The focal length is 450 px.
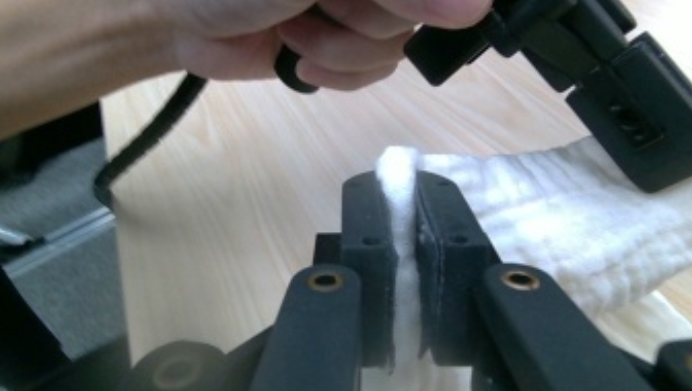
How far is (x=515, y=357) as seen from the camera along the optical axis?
2.29 inches

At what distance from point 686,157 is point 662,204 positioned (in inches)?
0.67

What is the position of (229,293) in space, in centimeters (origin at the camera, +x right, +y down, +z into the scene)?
(-6.0, 5.0, 23.2)

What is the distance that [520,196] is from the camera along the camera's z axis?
0.121 m

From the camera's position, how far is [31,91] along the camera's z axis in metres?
0.183

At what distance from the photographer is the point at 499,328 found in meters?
0.064

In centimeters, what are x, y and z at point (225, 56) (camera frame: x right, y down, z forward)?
(-4.7, -5.4, 17.3)

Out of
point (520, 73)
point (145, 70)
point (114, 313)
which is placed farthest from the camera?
point (114, 313)

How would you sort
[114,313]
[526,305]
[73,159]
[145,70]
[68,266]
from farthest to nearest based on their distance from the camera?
[73,159], [68,266], [114,313], [145,70], [526,305]

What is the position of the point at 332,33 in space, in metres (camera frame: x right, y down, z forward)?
(-0.005, -0.057, 0.156)

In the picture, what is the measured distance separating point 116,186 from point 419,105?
0.708 ft

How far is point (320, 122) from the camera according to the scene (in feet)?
1.026

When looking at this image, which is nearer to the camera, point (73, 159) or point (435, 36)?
point (435, 36)

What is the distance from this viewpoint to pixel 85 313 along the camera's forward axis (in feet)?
3.674

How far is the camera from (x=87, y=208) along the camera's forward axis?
1.376 meters

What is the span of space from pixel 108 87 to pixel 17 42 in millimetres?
34

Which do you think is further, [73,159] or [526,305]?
[73,159]

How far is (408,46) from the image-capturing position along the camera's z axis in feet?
0.484

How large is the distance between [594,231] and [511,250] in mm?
23

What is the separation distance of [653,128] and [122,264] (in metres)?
0.264

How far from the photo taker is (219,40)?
16.6 centimetres

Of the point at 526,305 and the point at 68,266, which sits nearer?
the point at 526,305
